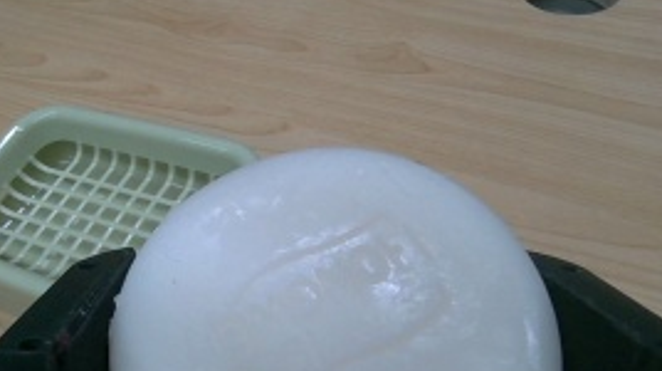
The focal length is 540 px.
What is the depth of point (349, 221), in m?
0.077
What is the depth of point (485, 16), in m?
0.282
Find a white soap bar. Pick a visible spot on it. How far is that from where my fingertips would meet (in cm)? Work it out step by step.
Where the fingertips would meet: pixel (318, 295), depth ≈ 11.2 cm
White soap bar: pixel (337, 354), depth ≈ 6.9 cm
Forward = object depth - fingertip depth = 6.9 - 11.2 = -4.3 cm
Right of the fingertips ≈ -0.1 cm
Down from the fingertips ≈ 0.5 cm
Total distance = √(forward² + right² + down²) = √((-4.3)² + (-0.1)² + 0.5²) = 4.3 cm
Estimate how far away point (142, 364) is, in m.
0.074
